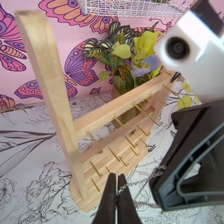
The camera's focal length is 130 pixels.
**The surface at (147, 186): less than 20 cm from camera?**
No

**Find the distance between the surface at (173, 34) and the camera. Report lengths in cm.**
8.5 cm

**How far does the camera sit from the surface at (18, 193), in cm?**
32.4 cm

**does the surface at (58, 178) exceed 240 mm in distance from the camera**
Yes

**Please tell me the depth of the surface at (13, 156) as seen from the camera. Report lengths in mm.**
373 mm

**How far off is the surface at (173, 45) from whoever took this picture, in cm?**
9.2 cm

